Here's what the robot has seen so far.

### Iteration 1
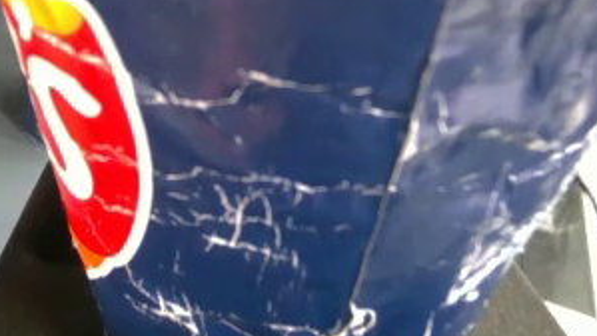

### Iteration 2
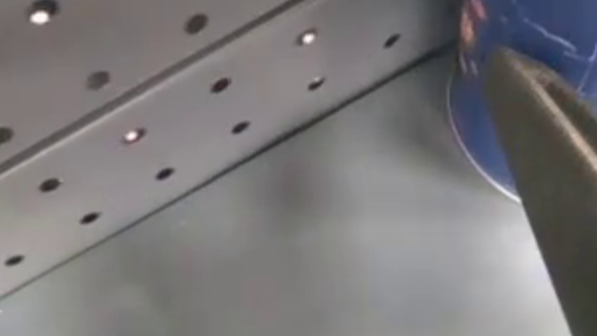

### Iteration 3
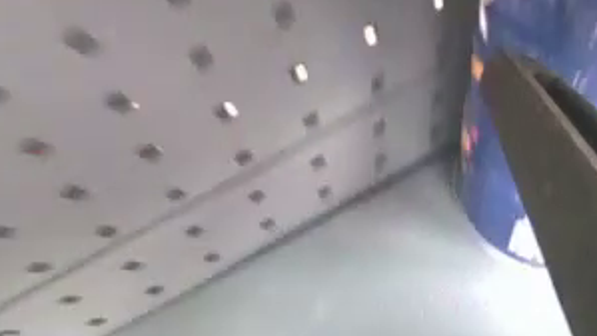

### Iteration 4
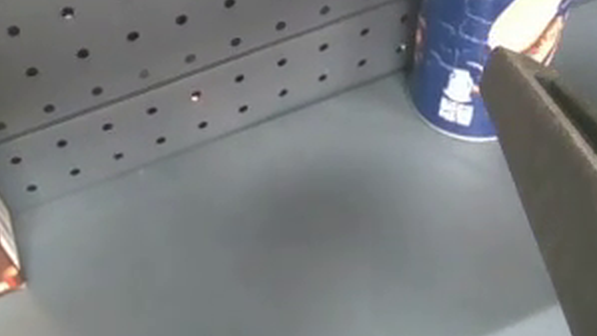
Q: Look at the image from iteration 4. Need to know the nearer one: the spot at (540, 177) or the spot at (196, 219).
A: the spot at (540, 177)
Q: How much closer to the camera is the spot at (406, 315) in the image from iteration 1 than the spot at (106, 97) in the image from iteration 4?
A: 234 millimetres
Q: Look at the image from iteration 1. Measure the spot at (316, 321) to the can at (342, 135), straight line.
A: roughly 22 millimetres
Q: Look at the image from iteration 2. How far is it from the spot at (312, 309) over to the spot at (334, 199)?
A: roughly 30 millimetres
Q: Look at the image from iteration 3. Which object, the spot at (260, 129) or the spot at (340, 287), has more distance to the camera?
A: the spot at (340, 287)
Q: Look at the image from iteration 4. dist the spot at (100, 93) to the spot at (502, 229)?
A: roughly 203 millimetres
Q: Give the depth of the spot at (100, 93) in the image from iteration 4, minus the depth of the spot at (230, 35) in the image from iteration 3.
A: 141 millimetres
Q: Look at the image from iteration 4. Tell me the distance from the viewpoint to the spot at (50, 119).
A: roughly 291 millimetres
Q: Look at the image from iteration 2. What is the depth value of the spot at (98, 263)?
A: roughly 184 millimetres
